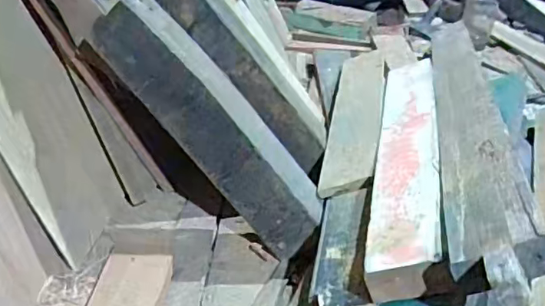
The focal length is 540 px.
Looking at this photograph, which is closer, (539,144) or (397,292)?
(397,292)

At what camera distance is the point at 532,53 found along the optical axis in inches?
62.51

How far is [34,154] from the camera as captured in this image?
84.1cm

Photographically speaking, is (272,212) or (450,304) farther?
(272,212)

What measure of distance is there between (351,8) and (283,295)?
3.971 feet

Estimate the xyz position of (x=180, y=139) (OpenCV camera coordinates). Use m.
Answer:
(-0.150, -0.023, 0.876)

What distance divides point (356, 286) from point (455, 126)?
34.7 cm

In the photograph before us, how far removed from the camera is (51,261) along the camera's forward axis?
857 millimetres

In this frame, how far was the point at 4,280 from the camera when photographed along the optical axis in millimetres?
769

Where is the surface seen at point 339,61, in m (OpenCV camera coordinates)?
(0.186, -0.253, 1.484)

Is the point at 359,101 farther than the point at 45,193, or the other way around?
the point at 359,101

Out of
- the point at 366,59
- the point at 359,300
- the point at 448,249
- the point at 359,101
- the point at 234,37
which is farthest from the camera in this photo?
the point at 366,59

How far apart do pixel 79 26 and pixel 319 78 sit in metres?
0.74

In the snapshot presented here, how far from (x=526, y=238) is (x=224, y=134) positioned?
463mm

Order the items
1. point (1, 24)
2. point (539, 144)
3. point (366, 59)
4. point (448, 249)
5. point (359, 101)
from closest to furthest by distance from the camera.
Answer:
point (448, 249), point (1, 24), point (539, 144), point (359, 101), point (366, 59)

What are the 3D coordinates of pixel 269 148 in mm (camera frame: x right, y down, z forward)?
(-4, -8, 883)

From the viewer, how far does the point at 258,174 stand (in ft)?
2.85

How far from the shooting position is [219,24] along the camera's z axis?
3.182 ft

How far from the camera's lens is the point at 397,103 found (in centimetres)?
109.7

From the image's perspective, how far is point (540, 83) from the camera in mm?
1504

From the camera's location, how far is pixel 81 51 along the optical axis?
877 mm

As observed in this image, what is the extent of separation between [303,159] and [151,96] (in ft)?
1.06

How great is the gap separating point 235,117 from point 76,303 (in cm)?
39.3
